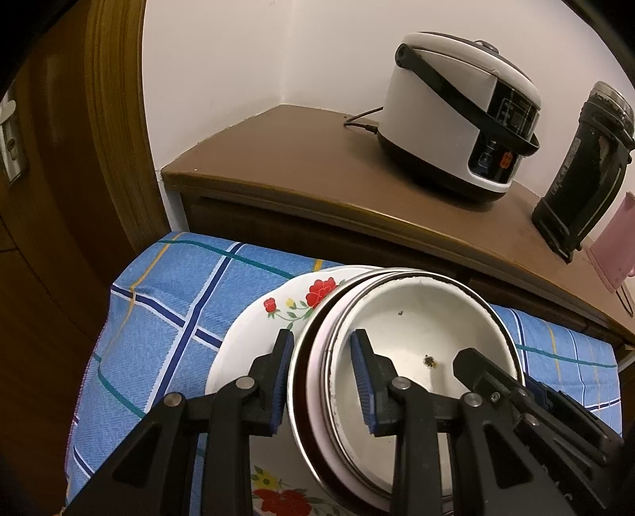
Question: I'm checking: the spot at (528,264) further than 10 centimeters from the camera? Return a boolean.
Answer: True

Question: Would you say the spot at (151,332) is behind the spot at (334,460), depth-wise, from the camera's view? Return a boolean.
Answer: True

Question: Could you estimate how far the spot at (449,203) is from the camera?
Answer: 26.1 centimeters.

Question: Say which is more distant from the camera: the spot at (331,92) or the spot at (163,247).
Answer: The spot at (331,92).

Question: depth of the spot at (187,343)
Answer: 15.4 centimeters.

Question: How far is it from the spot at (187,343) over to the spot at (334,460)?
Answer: 13.8 centimeters.

